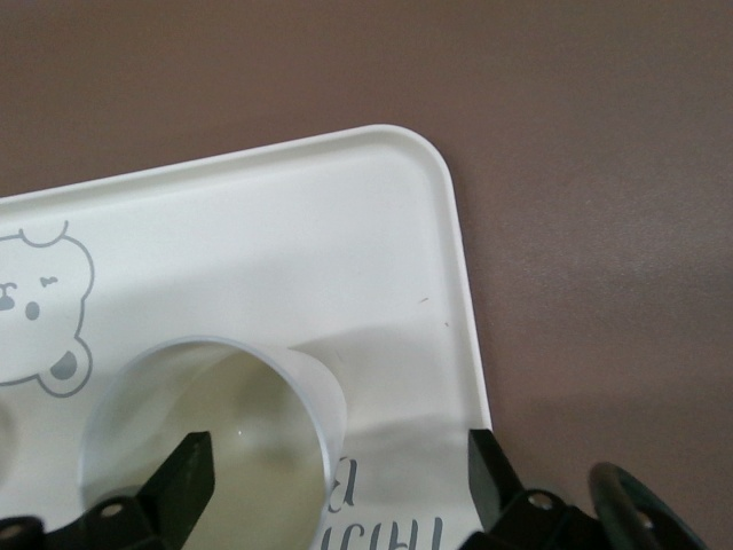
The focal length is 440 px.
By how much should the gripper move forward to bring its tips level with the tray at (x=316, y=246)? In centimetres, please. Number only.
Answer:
5.4
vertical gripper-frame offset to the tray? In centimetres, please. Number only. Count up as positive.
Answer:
+6.8
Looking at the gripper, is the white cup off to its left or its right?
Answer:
left
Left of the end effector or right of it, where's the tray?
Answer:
left
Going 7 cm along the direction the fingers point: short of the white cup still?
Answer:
no
